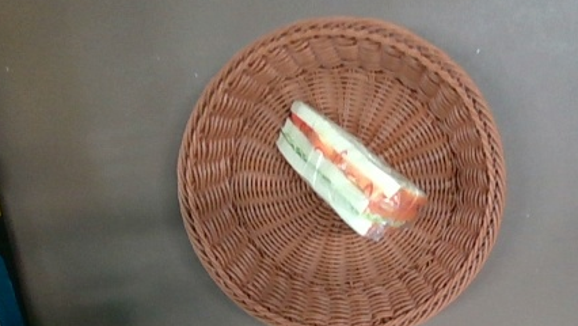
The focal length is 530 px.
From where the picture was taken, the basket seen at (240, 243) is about 525 mm away.
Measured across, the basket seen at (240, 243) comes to 294 mm.
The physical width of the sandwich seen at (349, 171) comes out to 55 mm.
